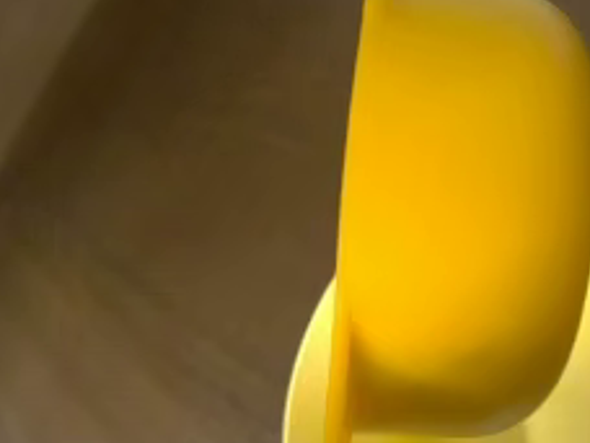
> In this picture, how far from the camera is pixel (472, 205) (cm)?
Around 10.2 cm.
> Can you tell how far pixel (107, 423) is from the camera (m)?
Depth: 0.494 m.
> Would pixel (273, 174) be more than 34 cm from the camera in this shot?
yes
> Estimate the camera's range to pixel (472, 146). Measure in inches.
I'd estimate 4.1 in.
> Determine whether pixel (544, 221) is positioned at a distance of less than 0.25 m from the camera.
yes
